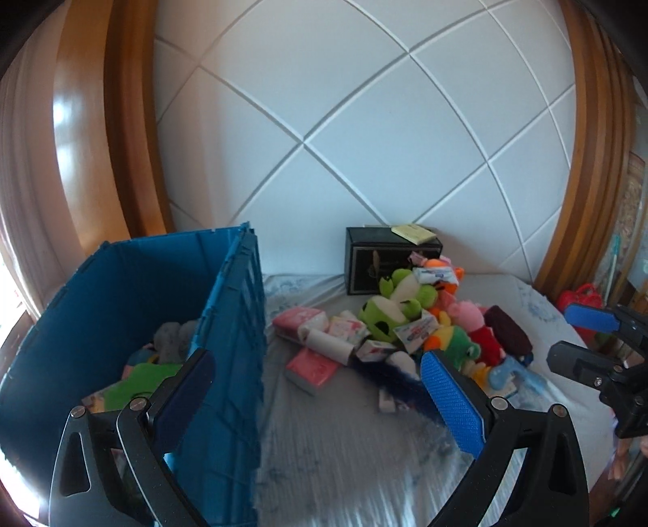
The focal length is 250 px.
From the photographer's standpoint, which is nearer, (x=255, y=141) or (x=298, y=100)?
(x=298, y=100)

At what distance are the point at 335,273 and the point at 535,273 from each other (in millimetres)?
1013

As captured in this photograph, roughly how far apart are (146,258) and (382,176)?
68.6 centimetres

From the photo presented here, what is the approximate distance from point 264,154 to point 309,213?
0.765ft

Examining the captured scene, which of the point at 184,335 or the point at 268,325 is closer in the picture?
the point at 184,335

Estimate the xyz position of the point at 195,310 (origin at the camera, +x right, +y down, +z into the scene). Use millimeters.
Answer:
(-319, 86, 586)

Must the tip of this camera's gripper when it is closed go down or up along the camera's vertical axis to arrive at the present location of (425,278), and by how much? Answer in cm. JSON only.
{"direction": "up", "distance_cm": 3.2}

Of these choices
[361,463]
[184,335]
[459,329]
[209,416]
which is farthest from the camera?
[459,329]

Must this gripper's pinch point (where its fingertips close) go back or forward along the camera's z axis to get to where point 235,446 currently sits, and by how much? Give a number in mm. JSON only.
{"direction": "forward", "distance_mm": 97}

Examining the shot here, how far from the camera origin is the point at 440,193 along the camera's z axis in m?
0.715

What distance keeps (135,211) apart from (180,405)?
803 mm

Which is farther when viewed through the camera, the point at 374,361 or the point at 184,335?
the point at 374,361

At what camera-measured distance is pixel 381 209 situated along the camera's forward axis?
755mm

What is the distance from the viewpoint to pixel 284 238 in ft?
2.672

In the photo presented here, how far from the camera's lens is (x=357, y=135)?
0.622 meters

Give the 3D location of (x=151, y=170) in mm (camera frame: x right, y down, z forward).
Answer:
(-481, -305, 550)

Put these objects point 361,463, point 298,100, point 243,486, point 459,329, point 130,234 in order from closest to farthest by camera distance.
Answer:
1. point 243,486
2. point 361,463
3. point 459,329
4. point 298,100
5. point 130,234

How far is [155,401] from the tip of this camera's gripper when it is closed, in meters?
0.087

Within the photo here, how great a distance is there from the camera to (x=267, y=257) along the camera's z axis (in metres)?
0.856

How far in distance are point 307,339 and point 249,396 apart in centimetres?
22.8

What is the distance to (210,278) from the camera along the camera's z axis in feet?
1.780

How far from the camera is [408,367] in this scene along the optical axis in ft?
1.651

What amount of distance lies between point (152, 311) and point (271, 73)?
0.736 m

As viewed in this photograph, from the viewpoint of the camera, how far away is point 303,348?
559mm

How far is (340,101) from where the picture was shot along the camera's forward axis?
56.5 centimetres

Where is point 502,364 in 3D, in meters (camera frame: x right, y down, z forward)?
(0.439, 0.209, 0.456)

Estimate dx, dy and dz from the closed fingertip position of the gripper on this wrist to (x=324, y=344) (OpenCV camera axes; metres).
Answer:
(0.011, 0.108, 0.387)
